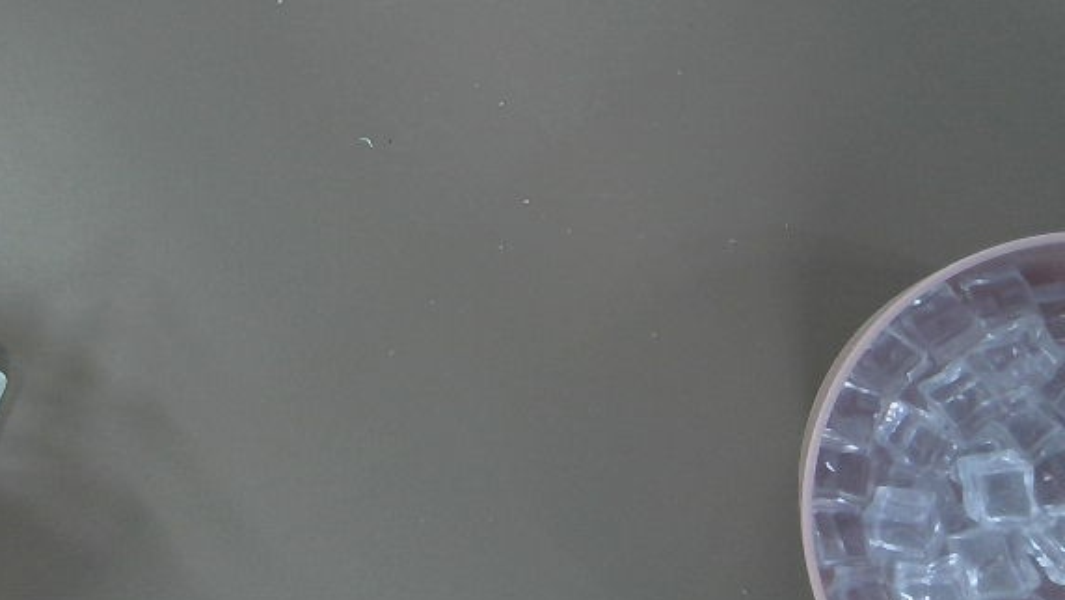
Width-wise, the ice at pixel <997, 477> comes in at 1.1 inches.
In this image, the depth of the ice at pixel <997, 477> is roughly 13.1 inches.
